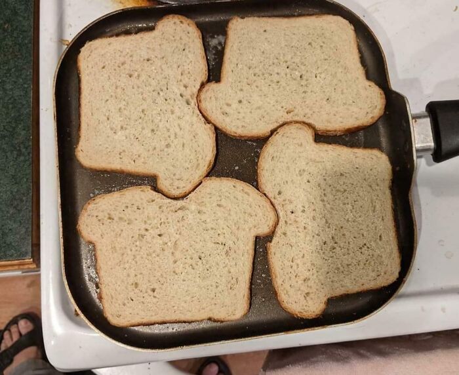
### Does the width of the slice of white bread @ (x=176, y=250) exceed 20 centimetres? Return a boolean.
false

